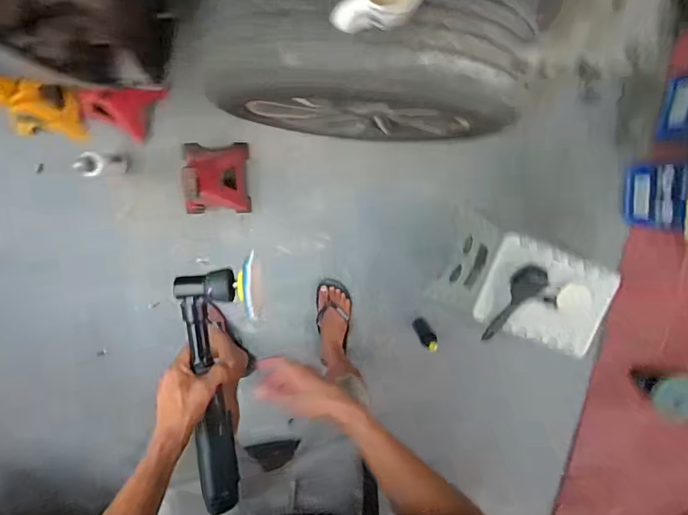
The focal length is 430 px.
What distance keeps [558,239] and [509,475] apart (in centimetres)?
84.6

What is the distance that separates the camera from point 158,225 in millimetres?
1256

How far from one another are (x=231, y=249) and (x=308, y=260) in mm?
228

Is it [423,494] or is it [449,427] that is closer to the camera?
[423,494]

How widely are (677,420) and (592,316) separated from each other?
699mm

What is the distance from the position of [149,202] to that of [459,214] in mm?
918

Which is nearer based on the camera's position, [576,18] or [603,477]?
[576,18]

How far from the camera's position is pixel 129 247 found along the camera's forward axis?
1.28m

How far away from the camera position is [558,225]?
5.126 ft

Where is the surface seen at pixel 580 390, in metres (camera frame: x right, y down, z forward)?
(0.677, 0.380, 1.227)

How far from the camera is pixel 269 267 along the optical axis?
1274 millimetres

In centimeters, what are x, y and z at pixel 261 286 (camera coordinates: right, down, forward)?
(-24.5, 8.6, 127.1)

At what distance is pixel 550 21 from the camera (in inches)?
18.49

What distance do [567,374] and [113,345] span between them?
1345mm

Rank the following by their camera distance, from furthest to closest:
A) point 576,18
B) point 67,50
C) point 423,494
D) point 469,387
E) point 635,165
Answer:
1. point 469,387
2. point 635,165
3. point 67,50
4. point 423,494
5. point 576,18

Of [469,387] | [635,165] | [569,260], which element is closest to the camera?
[569,260]

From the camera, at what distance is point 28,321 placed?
1299mm

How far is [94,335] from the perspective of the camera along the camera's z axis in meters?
1.31

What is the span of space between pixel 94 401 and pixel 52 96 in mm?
879

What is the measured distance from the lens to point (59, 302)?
4.271ft

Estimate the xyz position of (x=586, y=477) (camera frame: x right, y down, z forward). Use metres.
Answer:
(0.913, 0.830, 1.616)

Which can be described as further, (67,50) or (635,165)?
(635,165)

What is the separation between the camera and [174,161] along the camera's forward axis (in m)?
1.19
